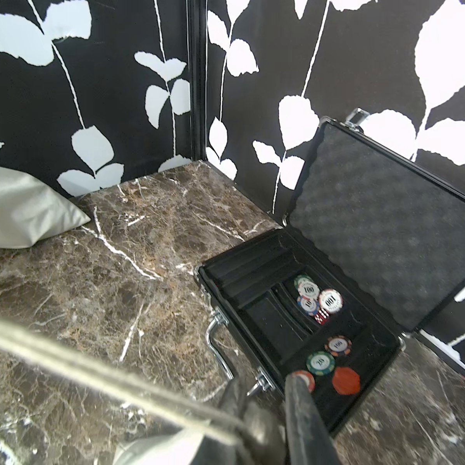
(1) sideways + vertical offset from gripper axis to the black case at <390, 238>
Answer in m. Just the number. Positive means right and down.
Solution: 0.19, 0.09
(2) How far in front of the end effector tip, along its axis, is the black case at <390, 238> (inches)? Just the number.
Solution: 12
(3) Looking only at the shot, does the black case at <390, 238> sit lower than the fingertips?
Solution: no
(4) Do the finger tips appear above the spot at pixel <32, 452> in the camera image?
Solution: yes
